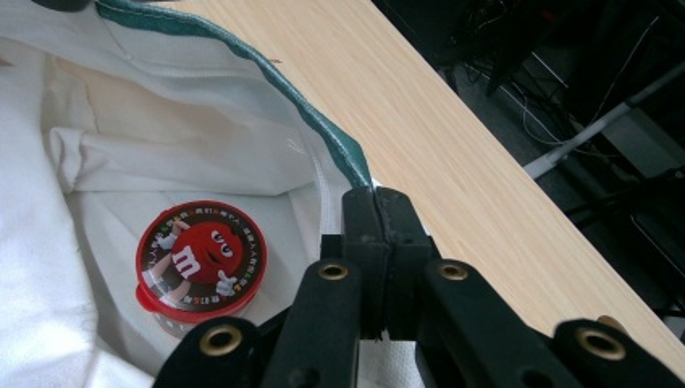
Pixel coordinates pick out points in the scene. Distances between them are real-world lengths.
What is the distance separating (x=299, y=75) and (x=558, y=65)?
1996 mm

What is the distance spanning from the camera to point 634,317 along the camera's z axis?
382mm

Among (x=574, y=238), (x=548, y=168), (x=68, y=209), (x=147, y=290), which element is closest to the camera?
(x=147, y=290)

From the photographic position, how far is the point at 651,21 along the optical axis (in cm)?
137.4

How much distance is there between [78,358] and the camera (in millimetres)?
188

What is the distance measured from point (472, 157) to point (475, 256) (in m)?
0.133

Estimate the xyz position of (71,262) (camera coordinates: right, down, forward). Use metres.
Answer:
(-0.164, 0.042, 0.212)

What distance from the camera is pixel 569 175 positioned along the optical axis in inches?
63.07

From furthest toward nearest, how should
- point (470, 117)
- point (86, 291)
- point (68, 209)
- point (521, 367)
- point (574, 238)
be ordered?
point (470, 117) > point (574, 238) > point (68, 209) > point (86, 291) > point (521, 367)

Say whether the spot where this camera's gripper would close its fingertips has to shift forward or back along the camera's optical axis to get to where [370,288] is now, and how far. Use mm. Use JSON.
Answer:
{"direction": "back", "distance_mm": 35}

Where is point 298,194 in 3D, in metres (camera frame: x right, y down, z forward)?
(-0.037, 0.001, 0.302)

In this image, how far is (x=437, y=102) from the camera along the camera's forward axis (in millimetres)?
454

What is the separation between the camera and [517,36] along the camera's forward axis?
1.497 meters

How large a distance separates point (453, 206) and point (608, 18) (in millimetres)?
1762

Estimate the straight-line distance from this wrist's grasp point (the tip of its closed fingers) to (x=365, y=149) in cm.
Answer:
26.2

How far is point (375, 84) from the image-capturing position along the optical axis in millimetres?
430

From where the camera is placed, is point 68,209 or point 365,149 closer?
point 68,209

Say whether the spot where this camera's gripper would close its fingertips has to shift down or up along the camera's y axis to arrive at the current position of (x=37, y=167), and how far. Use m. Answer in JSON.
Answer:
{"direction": "up", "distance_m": 0.023}

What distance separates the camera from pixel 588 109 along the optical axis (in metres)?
1.671

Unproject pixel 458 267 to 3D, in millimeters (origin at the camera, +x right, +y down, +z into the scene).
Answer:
(23, 15, 70)

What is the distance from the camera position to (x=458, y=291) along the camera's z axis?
0.063m

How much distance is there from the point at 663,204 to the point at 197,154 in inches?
45.26

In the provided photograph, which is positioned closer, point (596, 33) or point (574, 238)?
point (574, 238)

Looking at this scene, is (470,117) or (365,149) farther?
(470,117)

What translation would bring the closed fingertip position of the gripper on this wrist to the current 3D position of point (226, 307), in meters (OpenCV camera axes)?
(-0.066, 0.050, 0.061)

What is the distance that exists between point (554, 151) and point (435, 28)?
0.763 metres

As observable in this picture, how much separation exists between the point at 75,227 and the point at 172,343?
0.102m
